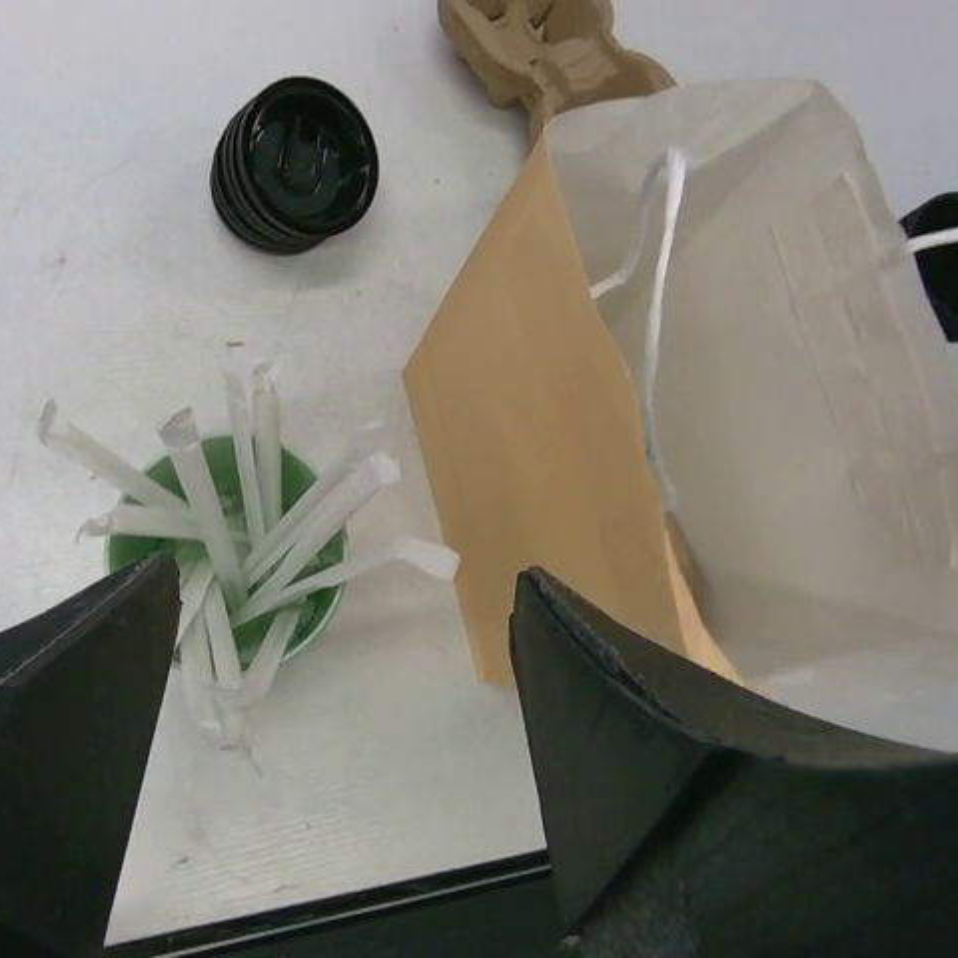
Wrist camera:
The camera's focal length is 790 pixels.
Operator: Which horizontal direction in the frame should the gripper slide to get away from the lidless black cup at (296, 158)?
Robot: Right.
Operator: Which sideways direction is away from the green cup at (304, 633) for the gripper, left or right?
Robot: Right.
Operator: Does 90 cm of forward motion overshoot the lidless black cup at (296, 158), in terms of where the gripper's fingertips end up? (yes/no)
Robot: Yes.
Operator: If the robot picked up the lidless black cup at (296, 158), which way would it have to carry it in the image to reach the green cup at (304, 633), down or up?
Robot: Down.
